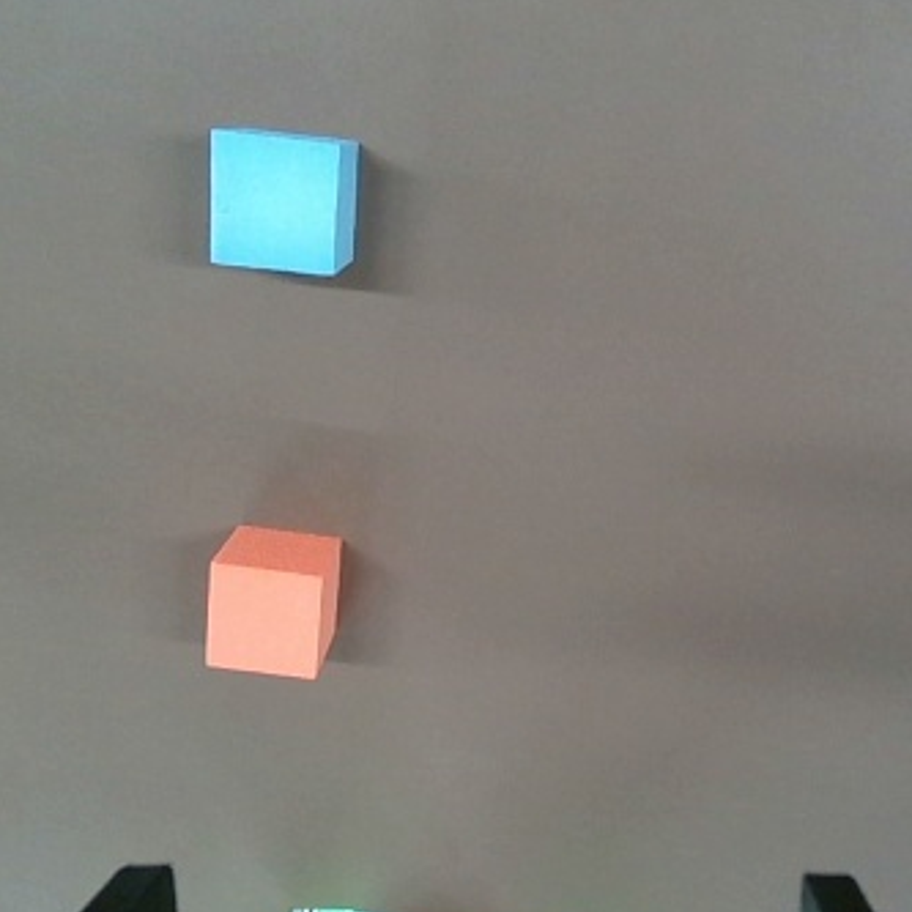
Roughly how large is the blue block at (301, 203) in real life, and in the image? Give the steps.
Physical size ≈ 6.6 cm
Endpoints: (211, 198), (353, 206)
Apparent size = √((353 − 211)² + (206 − 198)²) = 142 px
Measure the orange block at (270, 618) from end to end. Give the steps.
Physical size ≈ 7.9 cm
Endpoints: (264, 671), (281, 532)
Apparent size = √((281 − 264)² + (671 − 532)²) = 140 px
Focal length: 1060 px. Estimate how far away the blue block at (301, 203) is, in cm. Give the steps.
Distance from the camera = focal length × physical size / apparent size = 1060 × 6.6 / 142 = 49.3 cm
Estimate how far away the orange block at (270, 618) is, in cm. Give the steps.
Distance from the camera = focal length × physical size / apparent size = 1060 × 7.9 / 140 = 59.8 cm
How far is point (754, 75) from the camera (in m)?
0.540
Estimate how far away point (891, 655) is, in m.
0.660
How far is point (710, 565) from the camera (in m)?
0.635
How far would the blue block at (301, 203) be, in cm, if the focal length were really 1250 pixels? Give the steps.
Distance from the camera = focal length × physical size / apparent size = 1250 × 6.6 / 142 = 58.1 cm
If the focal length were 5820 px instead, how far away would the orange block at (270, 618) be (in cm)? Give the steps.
Distance from the camera = focal length × physical size / apparent size = 5820 × 7.9 / 140 = 328.4 cm
